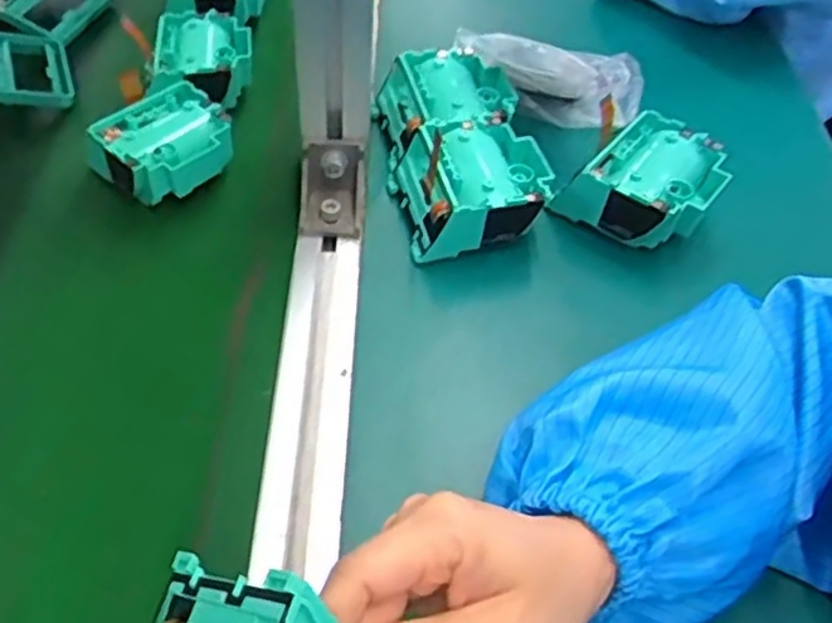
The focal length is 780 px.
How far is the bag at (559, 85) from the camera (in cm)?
53.6
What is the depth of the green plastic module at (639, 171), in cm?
45.2
